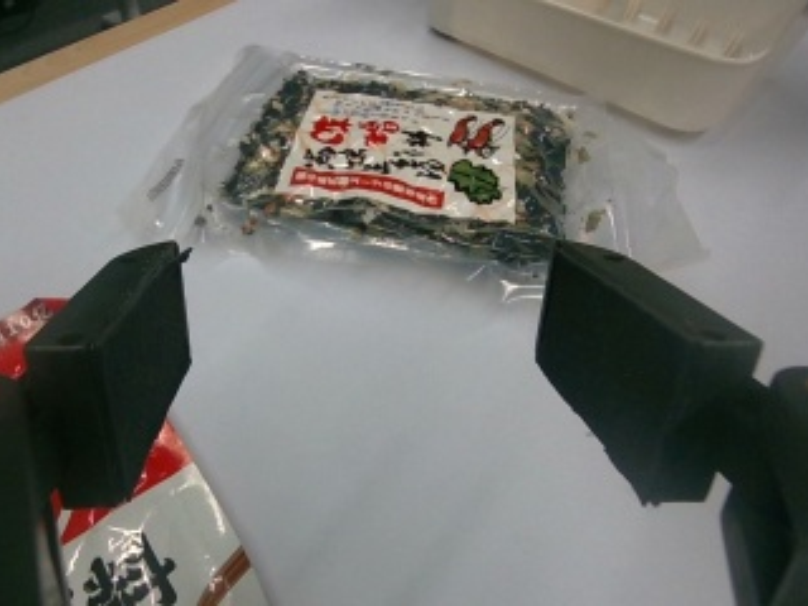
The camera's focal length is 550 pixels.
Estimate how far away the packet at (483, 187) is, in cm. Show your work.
Actual size ≈ 28.2 cm
Edges: (176, 139), (685, 219)
Apparent size = sqrt((685 - 176)^2 + (219 - 139)^2) = 515 px
Depth = focal length * actual size / apparent size = 550 * 28.2 / 515 = 30.1 cm
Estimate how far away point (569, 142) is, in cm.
30.9
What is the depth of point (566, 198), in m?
0.278
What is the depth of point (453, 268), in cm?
26.2
